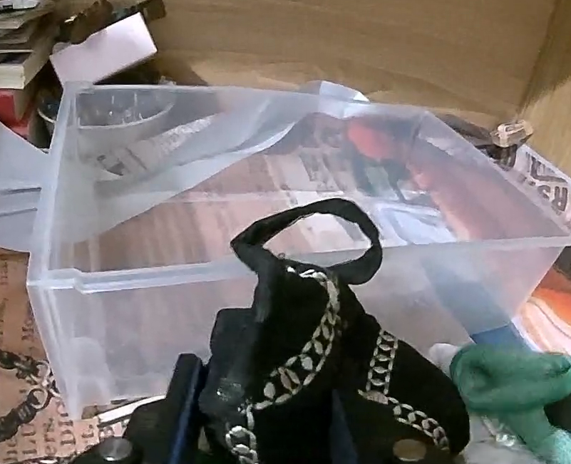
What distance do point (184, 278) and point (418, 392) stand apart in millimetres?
82

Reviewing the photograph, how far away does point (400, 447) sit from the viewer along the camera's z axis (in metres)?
0.075

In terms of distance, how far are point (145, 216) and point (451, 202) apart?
0.210 m

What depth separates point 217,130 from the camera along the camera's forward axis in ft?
0.937

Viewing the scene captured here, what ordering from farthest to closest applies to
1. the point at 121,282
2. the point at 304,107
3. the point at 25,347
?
the point at 304,107, the point at 25,347, the point at 121,282

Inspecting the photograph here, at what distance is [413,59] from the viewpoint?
16.24 inches

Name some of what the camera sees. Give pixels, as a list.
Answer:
- clear plastic bin [93,252]

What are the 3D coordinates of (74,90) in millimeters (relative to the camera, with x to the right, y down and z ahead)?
(-113, -78, 210)

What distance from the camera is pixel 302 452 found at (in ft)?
0.302

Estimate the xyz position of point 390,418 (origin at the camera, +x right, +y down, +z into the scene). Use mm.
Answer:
(23, 40, 87)

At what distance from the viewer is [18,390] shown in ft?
0.494

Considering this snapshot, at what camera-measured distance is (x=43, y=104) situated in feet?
0.863

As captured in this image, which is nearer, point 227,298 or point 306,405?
point 306,405

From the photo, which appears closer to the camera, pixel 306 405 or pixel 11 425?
pixel 306 405

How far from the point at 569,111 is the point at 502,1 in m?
0.141

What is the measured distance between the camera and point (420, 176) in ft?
1.076

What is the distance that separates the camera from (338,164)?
14.05 inches

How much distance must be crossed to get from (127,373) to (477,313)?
177mm
